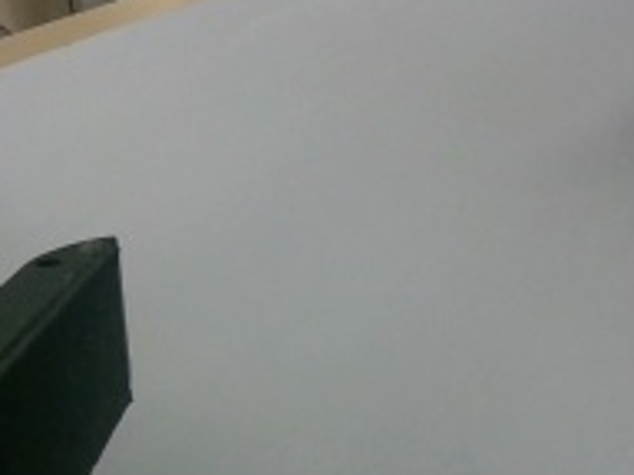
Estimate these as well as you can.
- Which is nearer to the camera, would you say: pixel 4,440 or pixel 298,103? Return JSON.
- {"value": "pixel 4,440"}
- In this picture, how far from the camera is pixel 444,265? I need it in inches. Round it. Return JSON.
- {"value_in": 12}
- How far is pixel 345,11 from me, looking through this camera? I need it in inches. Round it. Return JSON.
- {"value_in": 20}
